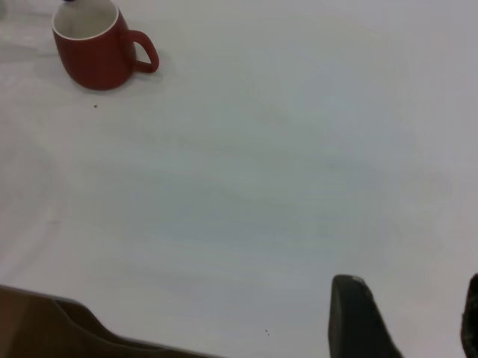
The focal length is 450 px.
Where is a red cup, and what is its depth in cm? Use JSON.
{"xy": [93, 36], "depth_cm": 52.3}
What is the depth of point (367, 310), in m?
0.103
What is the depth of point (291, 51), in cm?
62.2
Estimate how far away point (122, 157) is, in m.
0.547
